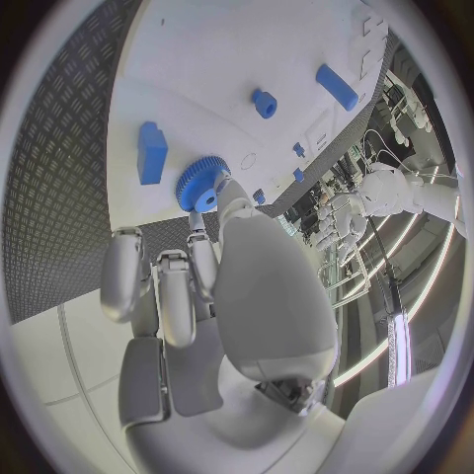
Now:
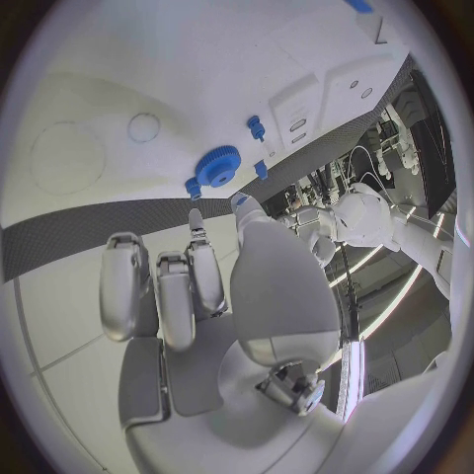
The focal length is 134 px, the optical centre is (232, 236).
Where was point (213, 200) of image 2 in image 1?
[263, 207]
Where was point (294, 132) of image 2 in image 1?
[319, 143]
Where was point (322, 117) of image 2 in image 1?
[335, 126]
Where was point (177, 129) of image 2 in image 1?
[261, 160]
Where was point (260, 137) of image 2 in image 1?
[302, 155]
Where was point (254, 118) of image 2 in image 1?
[297, 144]
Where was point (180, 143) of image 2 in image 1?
[260, 168]
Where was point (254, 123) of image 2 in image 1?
[297, 148]
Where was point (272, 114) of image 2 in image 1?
[306, 138]
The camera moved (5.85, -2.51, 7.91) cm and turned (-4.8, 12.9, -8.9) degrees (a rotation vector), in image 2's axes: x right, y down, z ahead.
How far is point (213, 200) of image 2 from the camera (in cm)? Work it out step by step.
Match in image 1: (263, 207)
Lens distortion: too large to triangulate
Depth by eye ≈ 30.0 cm
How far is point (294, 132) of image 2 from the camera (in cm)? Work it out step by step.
Match in image 1: (319, 143)
Lens distortion: too large to triangulate
Depth by eye ≈ 15.7 cm
